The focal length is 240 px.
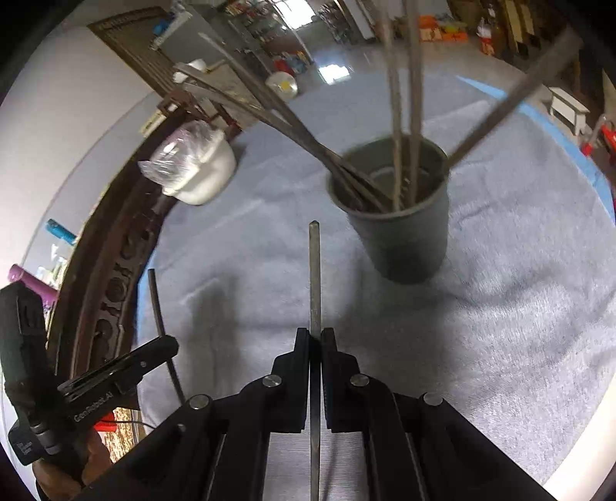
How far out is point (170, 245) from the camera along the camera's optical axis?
0.446 metres

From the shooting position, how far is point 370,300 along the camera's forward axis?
20.3cm

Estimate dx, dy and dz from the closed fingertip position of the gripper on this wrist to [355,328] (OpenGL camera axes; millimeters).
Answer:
(38, -12, -69)

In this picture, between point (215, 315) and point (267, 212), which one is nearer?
point (215, 315)

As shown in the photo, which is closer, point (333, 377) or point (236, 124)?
point (333, 377)

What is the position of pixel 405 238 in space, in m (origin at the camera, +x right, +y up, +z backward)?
(0.057, 0.020, -0.134)

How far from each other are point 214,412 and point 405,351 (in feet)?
0.496

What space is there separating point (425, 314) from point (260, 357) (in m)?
0.162

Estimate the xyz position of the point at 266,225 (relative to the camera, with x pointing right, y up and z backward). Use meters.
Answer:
(-0.060, 0.064, -0.314)

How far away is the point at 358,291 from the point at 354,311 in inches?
0.74

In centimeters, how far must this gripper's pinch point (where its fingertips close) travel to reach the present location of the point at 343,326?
8.0

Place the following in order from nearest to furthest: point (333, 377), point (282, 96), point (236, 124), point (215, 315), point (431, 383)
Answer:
point (333, 377), point (431, 383), point (215, 315), point (236, 124), point (282, 96)

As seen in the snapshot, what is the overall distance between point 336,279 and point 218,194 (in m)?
0.339

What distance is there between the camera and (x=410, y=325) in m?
0.177

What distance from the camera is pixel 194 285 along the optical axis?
0.337 meters

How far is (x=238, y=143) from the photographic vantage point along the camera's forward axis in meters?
0.535

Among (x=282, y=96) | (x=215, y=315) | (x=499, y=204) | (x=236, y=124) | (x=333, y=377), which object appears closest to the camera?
(x=333, y=377)

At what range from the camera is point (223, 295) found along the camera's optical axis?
29.5cm

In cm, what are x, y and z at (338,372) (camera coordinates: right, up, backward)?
(1.1, -3.7, -8.2)

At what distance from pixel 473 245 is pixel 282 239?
21.2 centimetres

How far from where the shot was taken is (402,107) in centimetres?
29.8

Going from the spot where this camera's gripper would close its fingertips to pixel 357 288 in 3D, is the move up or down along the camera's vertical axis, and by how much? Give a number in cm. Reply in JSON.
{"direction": "up", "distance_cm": 2.2}

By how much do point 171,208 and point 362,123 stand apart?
1.734ft

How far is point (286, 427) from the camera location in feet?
0.205

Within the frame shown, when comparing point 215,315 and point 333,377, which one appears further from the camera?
point 215,315

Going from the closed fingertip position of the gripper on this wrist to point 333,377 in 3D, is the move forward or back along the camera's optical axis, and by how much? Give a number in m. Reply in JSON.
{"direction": "back", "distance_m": 0.049}

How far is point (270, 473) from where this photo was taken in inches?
6.37
